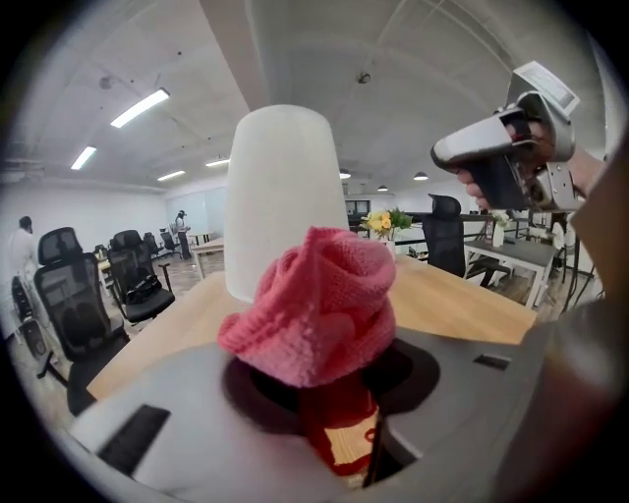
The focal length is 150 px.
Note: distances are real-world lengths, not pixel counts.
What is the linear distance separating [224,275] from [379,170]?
6.50 metres

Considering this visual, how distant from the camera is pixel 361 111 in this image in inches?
102.15

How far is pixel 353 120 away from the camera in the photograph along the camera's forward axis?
292.6 cm

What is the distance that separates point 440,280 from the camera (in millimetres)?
531

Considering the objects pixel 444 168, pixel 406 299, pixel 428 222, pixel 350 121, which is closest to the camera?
pixel 444 168

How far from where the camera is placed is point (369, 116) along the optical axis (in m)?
2.75

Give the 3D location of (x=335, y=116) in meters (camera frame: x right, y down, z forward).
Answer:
(0.194, -3.043, 2.789)

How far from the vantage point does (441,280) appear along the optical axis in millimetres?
526

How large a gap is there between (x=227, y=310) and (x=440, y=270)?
2.965 feet

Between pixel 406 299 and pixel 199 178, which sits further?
pixel 199 178

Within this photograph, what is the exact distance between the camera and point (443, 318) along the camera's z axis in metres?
0.32

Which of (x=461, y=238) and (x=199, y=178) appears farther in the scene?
(x=199, y=178)

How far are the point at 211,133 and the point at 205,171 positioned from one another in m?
1.59

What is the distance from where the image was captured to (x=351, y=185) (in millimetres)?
5738

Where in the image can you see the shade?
(283,201)

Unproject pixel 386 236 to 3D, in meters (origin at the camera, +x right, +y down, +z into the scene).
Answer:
(0.310, -0.056, 0.743)

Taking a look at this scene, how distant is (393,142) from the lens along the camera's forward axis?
3.85 meters

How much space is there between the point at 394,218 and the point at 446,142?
64.9cm

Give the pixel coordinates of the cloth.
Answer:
(319,306)
